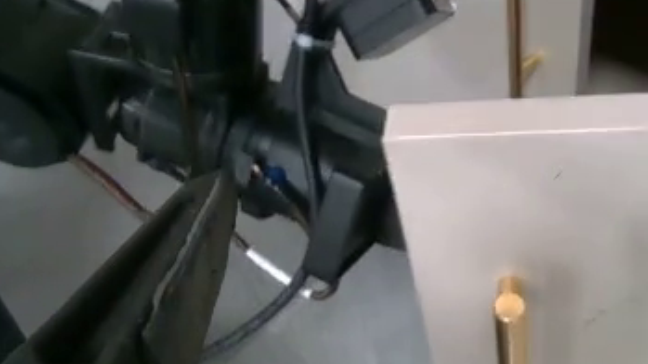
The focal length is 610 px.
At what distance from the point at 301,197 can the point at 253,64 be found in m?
0.07

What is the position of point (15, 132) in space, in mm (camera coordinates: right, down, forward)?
(-163, -26, 359)

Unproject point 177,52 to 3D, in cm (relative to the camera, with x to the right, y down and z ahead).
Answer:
(-6.4, -5.8, 29.1)

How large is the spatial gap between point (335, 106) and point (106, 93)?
12.2cm

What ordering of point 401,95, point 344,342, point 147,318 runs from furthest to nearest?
1. point 344,342
2. point 401,95
3. point 147,318

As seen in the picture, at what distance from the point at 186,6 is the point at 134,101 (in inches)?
3.33

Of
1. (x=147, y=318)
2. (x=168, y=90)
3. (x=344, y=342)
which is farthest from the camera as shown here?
(x=344, y=342)

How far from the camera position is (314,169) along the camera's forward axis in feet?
0.99

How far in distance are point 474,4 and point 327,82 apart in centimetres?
24.9

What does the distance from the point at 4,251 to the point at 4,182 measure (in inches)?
3.31

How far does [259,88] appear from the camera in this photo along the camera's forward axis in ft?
1.06

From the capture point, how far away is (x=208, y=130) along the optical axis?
0.32m

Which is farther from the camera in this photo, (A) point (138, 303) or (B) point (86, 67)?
(B) point (86, 67)

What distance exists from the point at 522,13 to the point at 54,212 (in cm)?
57.5

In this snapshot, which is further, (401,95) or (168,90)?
(401,95)

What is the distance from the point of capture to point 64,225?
77.4 cm

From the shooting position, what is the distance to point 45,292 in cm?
79.5

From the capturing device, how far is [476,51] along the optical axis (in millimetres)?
537

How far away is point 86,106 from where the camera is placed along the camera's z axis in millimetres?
351

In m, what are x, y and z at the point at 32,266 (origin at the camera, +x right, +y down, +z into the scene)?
(-0.335, 0.100, 0.773)

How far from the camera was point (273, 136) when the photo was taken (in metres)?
0.31

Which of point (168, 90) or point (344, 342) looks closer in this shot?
point (168, 90)

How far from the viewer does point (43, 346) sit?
0.09m
